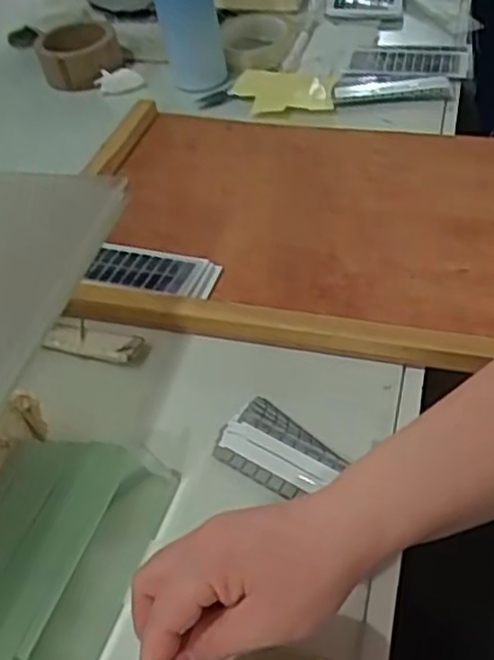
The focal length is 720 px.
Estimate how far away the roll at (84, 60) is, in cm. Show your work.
Edge pixels: (42, 69), (118, 41)
True size ~ 9.7 cm
Apparent size = sqrt((118 - 42)**2 + (69 - 41)**2) = 81 px
Distance = focal length * true size / apparent size = 720 * 9.7 / 81 = 86.2 cm
